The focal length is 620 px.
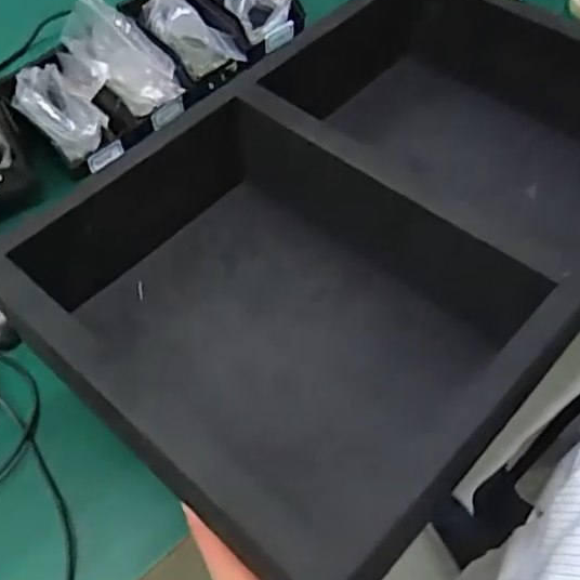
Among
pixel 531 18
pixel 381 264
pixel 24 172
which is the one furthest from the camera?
pixel 24 172

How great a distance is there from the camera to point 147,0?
91.3 cm

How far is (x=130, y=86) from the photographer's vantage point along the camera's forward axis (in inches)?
33.38

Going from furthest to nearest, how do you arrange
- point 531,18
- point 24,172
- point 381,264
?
1. point 24,172
2. point 531,18
3. point 381,264

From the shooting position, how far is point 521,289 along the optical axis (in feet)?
1.709

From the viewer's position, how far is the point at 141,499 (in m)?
0.584

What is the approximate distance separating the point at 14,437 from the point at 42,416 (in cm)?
3.5

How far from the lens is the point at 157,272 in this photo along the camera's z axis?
583 millimetres

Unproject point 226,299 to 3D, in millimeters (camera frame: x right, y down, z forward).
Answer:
(-59, 9, 573)

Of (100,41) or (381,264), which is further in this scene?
(100,41)

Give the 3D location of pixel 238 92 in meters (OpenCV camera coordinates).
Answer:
(-0.045, -0.173, 0.560)

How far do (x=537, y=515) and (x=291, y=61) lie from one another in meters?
0.458

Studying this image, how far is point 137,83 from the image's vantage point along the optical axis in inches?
33.26

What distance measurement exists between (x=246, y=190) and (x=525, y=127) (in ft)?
0.953

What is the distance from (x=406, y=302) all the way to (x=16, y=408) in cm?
42.2

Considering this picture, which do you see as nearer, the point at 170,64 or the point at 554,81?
the point at 554,81

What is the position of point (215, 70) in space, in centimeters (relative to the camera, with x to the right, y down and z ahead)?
(-10.2, -30.0, 87.6)

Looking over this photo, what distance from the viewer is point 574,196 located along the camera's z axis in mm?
606

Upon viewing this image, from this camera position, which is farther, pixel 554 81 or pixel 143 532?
pixel 554 81

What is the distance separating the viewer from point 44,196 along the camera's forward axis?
0.805 meters

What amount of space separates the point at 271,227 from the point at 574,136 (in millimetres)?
321

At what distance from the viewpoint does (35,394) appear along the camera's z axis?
663 millimetres
